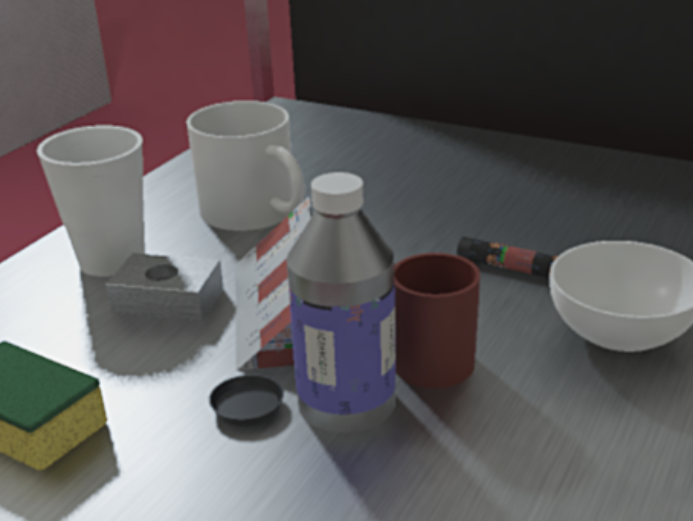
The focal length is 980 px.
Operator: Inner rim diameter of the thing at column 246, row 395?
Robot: Approximately 4.8 centimeters.
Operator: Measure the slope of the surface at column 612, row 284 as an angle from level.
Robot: Approximately 50 deg.
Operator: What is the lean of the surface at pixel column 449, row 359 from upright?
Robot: Approximately 1 deg.
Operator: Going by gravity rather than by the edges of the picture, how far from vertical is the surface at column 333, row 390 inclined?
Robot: Approximately 0 deg.
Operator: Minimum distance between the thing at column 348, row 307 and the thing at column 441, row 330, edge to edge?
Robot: Approximately 1.2 centimeters.
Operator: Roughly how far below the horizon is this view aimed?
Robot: Approximately 28 deg.
